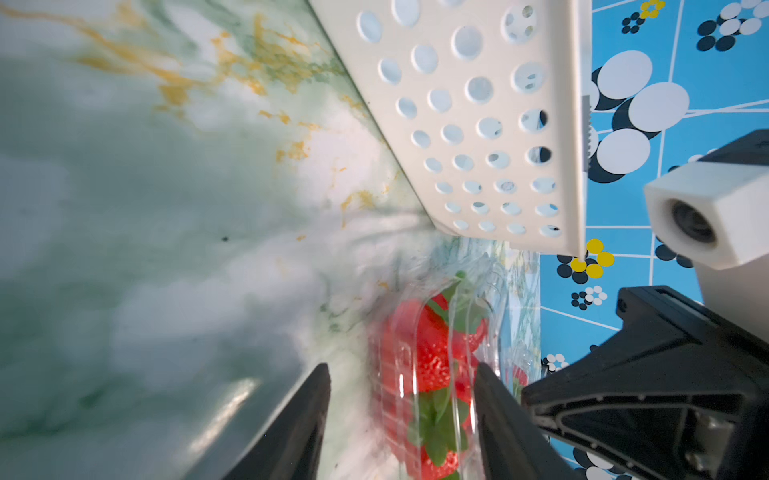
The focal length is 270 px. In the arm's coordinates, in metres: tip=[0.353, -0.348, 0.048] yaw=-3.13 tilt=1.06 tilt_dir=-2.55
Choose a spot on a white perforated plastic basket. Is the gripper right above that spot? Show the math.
White perforated plastic basket: pixel (460, 71)
Spot straight below the gripper: (334, 357)
Error right in the picture ≈ 0.008 m
Error up in the picture ≈ 0.101 m
Picture right, in the arm's axes = (cos(yaw), sin(yaw)) = (cos(-3.13), sin(-3.13)) = (-1.000, -0.012)
Picture up, in the arm's axes = (-sin(yaw), cos(yaw)) = (0.012, -1.000)
Move = error right × picture right + error up × picture up = 0.008 × (-1.000, -0.012) + 0.101 × (0.012, -1.000) = (-0.007, -0.101) m
Target = tip + move = (0.353, -0.348) + (-0.007, -0.101) = (0.346, -0.449) m
Distance to move = √((-0.007)² + (-0.101)²) = 0.101 m
Lined up (within 0.02 m)? 0.101 ≥ 0.02, so no
